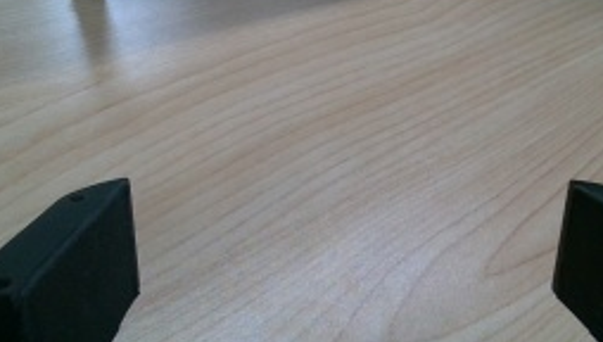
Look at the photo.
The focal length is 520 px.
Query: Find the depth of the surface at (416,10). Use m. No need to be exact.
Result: Roughly 0.29 metres
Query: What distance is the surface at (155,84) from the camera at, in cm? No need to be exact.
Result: Roughly 22 centimetres
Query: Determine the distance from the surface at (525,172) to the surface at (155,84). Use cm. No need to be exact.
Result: Roughly 16 centimetres
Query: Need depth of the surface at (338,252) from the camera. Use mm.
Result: Roughly 173 millimetres
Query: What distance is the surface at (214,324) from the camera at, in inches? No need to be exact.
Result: Roughly 6 inches
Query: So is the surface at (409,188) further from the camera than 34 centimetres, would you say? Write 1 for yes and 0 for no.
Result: 0
